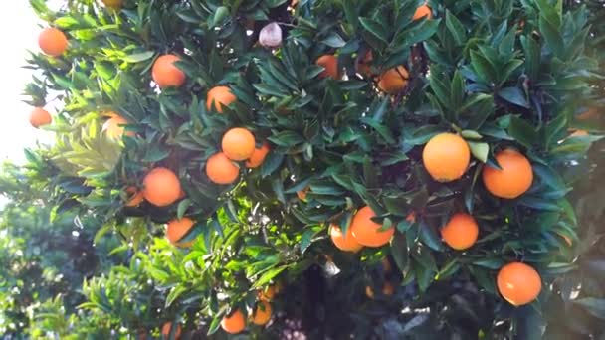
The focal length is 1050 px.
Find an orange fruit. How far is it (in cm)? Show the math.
Pixel: (508, 175)
Opposite edges: (488, 190), (528, 160)
Span in pixels = sqrt((528 - 488)^2 + (190 - 160)^2) = 50 px
Actual span: about 7.6 cm
Depth = focal length * actual span / span in pixels = 1050 * 7.6 / 50 = 159.6 cm
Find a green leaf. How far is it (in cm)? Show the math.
Pixel: (552, 37)
Opposite edges: (540, 17), (562, 55)
Span in pixels = sqrt((562 - 540)^2 + (55 - 17)^2) = 44 px
Actual span: about 6.6 cm
Depth = focal length * actual span / span in pixels = 1050 * 6.6 / 44 = 157.5 cm
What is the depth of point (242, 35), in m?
1.86
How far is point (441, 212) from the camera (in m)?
1.65
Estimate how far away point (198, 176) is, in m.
1.85
